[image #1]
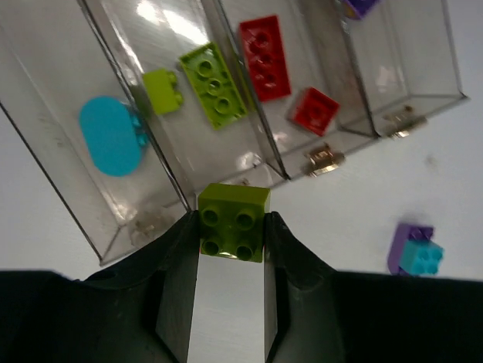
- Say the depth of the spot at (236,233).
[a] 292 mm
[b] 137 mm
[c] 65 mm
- [b]
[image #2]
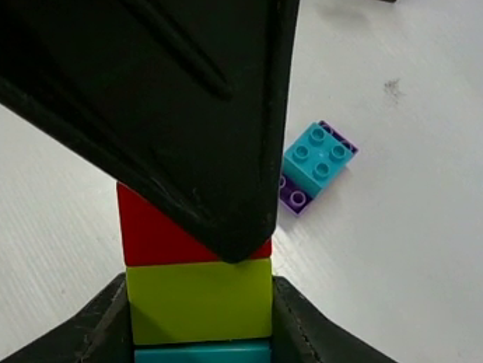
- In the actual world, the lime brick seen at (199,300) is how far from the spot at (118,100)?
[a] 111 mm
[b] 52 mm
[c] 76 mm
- [b]
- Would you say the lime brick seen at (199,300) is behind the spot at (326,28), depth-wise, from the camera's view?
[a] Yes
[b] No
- [b]
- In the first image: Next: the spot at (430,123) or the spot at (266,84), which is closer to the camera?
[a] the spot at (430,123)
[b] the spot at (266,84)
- [b]
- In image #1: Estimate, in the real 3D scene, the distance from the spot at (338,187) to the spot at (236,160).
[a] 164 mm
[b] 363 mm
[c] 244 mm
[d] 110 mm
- [d]
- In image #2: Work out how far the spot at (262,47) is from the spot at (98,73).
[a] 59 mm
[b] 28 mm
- [b]
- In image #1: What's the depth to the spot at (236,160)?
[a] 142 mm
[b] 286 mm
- [b]
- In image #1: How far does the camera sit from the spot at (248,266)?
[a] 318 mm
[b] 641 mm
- [a]
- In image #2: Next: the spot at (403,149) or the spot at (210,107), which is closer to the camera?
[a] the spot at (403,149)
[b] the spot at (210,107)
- [b]
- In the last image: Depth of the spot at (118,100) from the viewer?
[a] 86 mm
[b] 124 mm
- [a]
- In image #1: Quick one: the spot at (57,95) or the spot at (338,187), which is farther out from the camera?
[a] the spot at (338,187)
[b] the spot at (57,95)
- [a]
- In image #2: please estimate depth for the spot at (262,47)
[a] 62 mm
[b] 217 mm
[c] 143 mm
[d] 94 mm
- [d]
